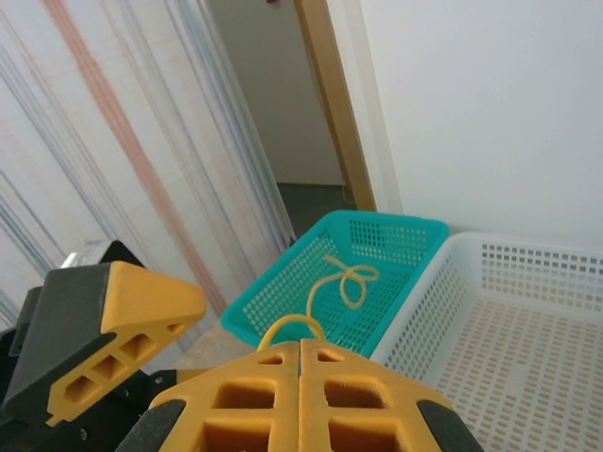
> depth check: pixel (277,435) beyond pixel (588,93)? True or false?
False.
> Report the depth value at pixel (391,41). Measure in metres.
0.626
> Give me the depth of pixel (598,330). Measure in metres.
0.492
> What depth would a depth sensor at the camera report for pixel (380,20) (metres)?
0.618
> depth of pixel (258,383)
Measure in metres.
0.072
